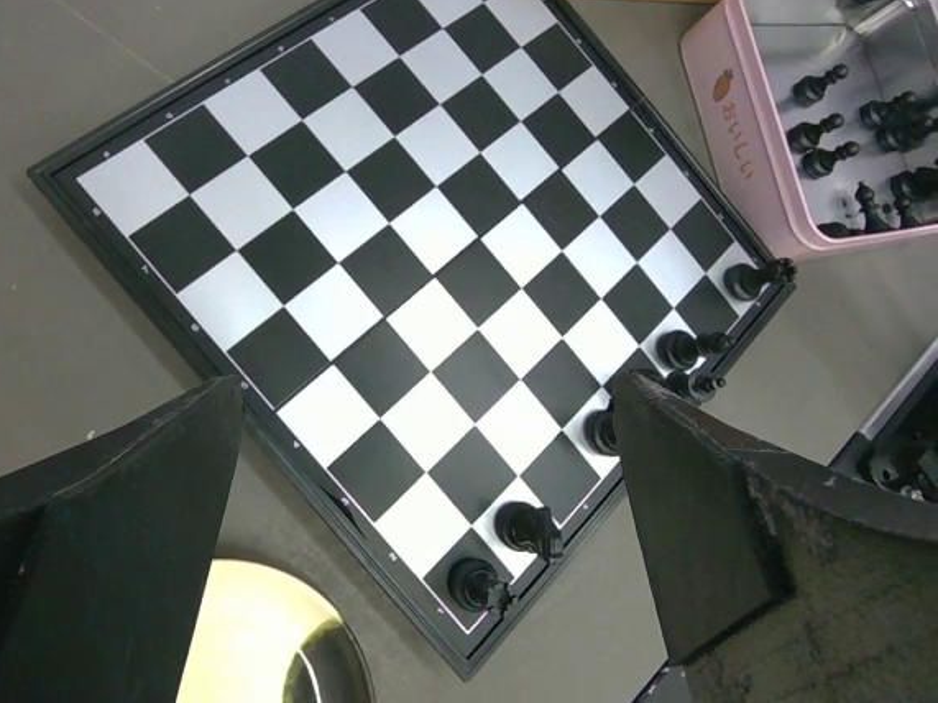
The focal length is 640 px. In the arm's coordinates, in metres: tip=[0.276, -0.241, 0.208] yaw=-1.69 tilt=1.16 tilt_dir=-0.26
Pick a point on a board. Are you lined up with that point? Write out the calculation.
Board: at (414, 214)
Spot straight below the gripper: (323, 441)
Error right in the picture ≈ 0.043 m
Error up in the picture ≈ 0.120 m
Picture right, in the arm's axes = (cos(yaw), sin(yaw)) = (cos(-1.69), sin(-1.69)) = (-0.119, -0.993)
Picture up, in the arm's axes = (-sin(yaw), cos(yaw)) = (0.993, -0.119)
Move = error right × picture right + error up × picture up = 0.043 × (-0.119, -0.993) + 0.120 × (0.993, -0.119) = (0.114, -0.057) m
Target = tip + move = (0.276, -0.241) + (0.114, -0.057) = (0.390, -0.298) m
Length of the move = √(0.114² + (-0.057)²) = 0.127 m
Lined up (within 0.02 m)? 0.127 ≥ 0.02, so no
